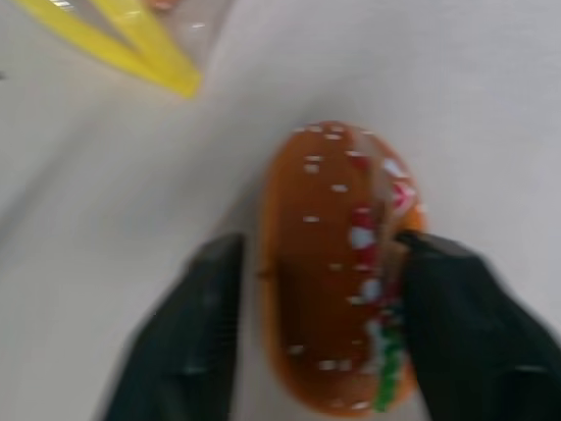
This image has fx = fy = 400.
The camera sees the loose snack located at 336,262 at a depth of 9.1 centimetres.
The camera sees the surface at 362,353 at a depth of 8.8 centimetres.
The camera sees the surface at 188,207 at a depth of 12.8 centimetres.
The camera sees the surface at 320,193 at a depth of 9.7 centimetres.
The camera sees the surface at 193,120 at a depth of 14.2 centimetres.
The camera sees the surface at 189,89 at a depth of 14.3 centimetres.
